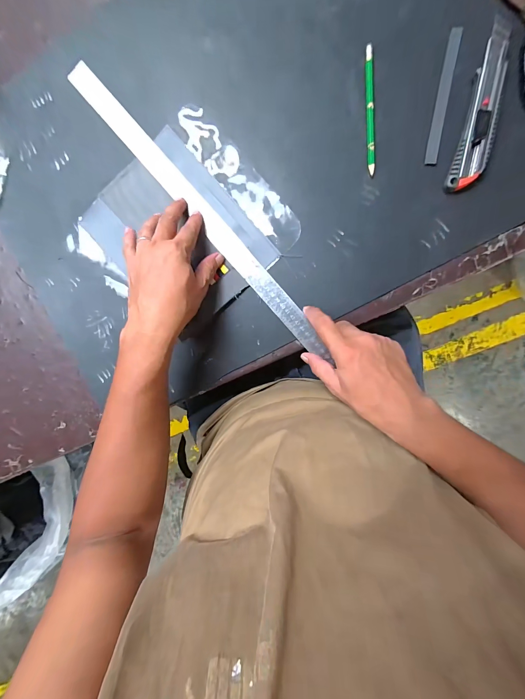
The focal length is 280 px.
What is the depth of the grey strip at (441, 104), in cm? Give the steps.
Opposite edges: (457, 26), (429, 165)
True size across the line of sight ≈ 16.3 cm
Size in pixels = √((457 − 429)² + (165 − 26)²) = 142 px
Depth = focal length × true size ÷ size in pixels = 280 × 16.3 ÷ 142 = 32.1 cm
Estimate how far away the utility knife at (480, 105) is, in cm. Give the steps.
Opposite edges: (503, 19), (454, 193)
True size across the line of sight ≈ 20.2 cm
Size in pixels = √((503 − 454)² + (193 − 19)²) = 181 px
Depth = focal length × true size ÷ size in pixels = 280 × 20.2 ÷ 181 = 31.2 cm
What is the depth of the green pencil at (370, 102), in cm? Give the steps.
Opposite edges: (368, 43), (371, 177)
True size across the line of sight ≈ 15.7 cm
Size in pixels = √((371 − 368)² + (177 − 43)²) = 134 px
Depth = focal length × true size ÷ size in pixels = 280 × 15.7 ÷ 134 = 32.8 cm
